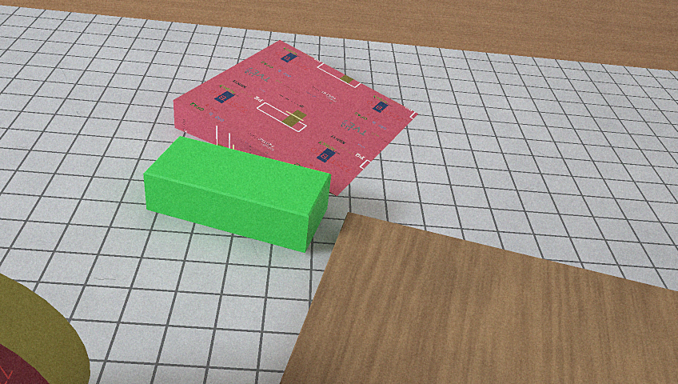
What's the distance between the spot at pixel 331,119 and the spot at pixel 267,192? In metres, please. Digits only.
0.085
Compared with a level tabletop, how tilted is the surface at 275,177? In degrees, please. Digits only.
0
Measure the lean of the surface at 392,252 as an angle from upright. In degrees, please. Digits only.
90
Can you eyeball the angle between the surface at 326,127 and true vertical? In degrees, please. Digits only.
80
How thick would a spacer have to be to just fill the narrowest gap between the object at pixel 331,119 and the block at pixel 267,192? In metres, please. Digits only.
0.011
